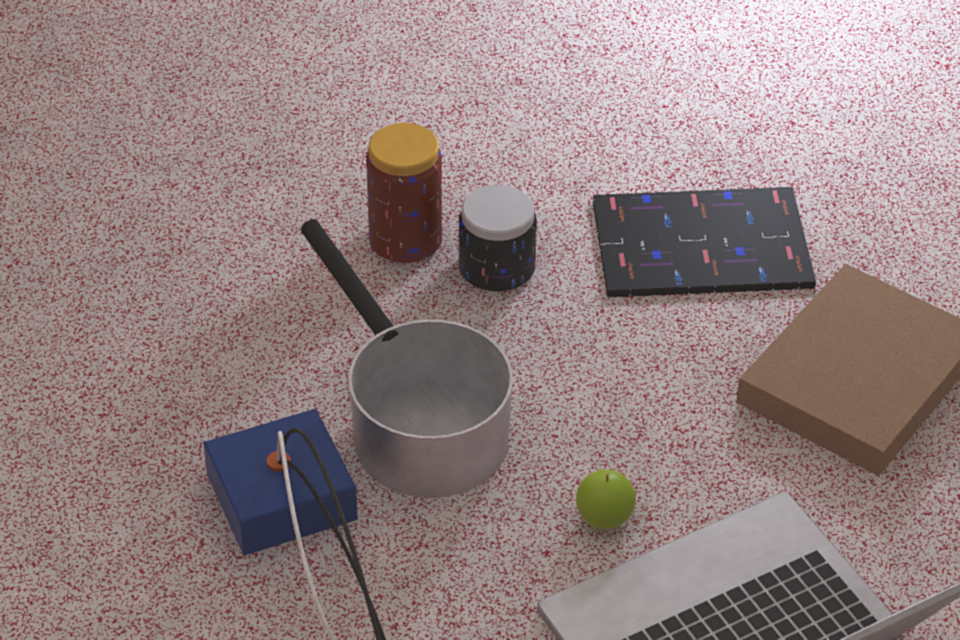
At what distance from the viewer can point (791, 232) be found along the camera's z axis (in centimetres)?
264.0

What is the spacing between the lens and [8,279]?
102.02 inches

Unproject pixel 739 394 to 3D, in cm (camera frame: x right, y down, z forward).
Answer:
(28.0, 8.0, 245.0)

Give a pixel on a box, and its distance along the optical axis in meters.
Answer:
(857, 369), 2.445 meters

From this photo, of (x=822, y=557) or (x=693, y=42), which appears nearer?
(x=822, y=557)

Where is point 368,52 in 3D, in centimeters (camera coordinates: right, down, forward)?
(-14.2, -34.0, 289.1)

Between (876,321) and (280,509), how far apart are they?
2.288 feet

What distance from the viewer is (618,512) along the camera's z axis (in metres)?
2.30

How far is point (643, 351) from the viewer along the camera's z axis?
99.08 inches

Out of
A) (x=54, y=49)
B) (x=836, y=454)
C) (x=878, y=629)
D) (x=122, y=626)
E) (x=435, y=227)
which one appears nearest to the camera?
(x=878, y=629)

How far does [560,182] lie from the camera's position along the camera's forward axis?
2.72 metres

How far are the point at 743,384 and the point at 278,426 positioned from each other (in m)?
0.50

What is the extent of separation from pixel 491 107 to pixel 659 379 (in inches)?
19.63

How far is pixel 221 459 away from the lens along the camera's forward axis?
2.33 m

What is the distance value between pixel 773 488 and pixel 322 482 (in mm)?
472

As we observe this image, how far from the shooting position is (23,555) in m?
2.31

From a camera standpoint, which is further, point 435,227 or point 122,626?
point 435,227

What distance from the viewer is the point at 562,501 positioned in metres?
2.36
